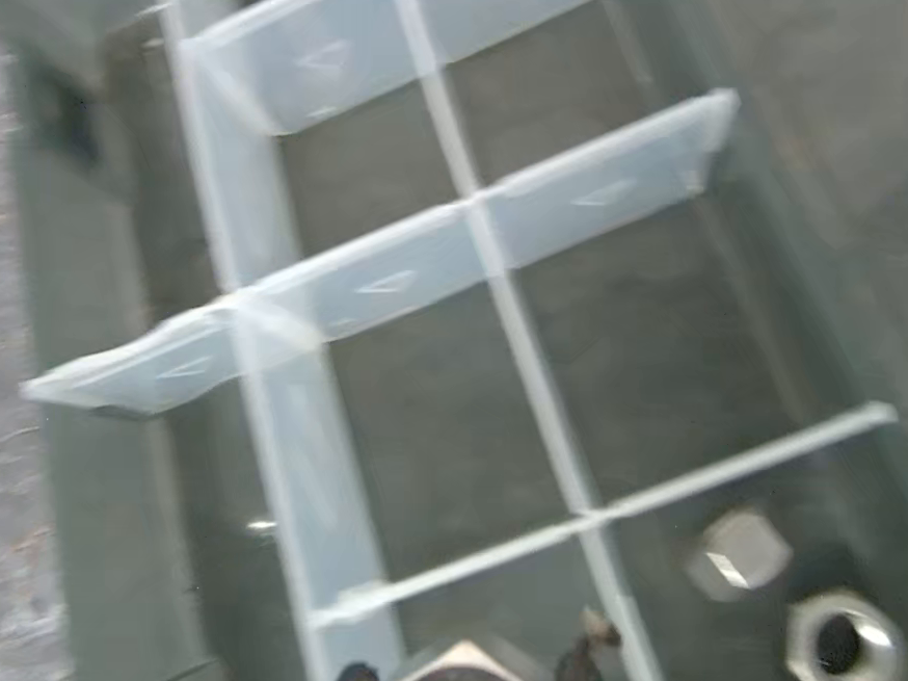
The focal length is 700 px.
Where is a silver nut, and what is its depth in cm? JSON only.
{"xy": [843, 647], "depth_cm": 17.4}
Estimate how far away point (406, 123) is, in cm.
23.6
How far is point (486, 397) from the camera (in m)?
0.207
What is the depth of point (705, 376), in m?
0.197
